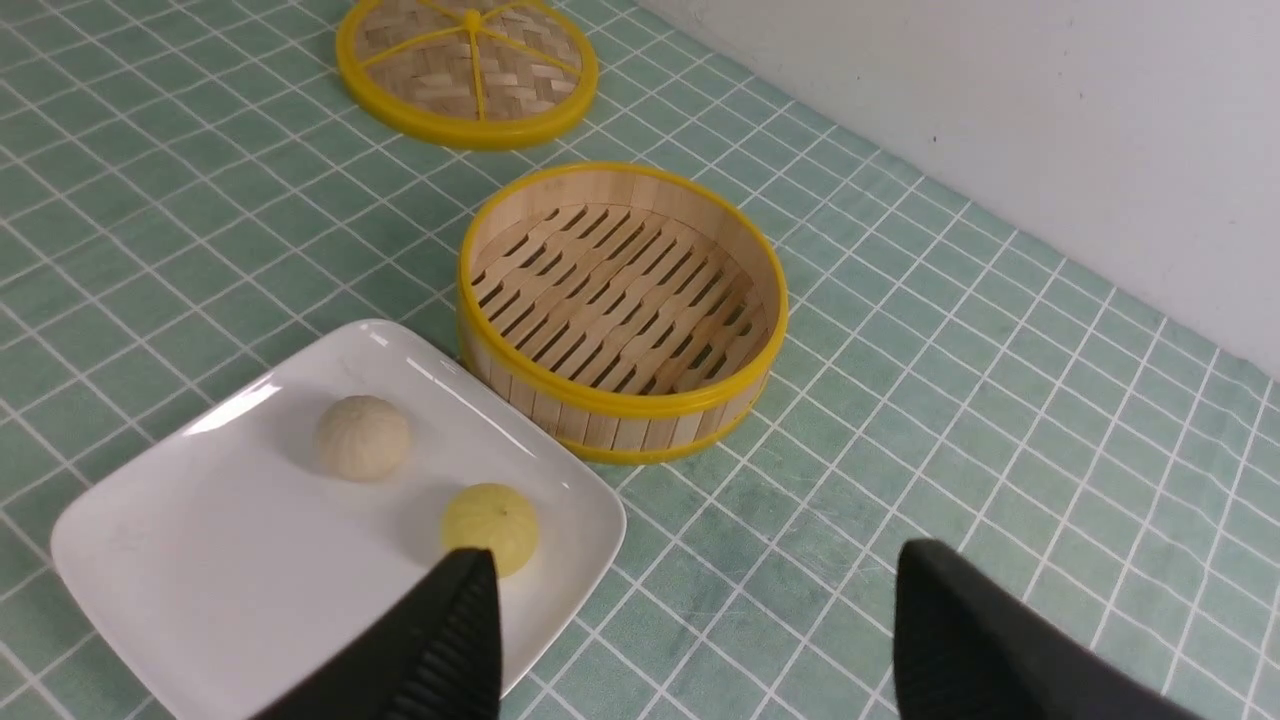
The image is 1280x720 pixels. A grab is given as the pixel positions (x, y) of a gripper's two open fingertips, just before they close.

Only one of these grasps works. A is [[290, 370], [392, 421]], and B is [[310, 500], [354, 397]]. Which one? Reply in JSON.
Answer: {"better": "B", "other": "finger_hits_object"}

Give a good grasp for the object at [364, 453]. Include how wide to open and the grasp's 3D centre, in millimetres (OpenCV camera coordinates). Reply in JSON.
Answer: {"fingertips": [[296, 458], [428, 443]], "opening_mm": 74, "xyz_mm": [-176, 44, 542]}

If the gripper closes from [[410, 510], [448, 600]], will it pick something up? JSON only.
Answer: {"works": false, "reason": "slips"}

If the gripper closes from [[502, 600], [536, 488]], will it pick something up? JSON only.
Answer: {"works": true}

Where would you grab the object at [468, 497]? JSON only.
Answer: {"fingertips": [[442, 502], [547, 566]]}

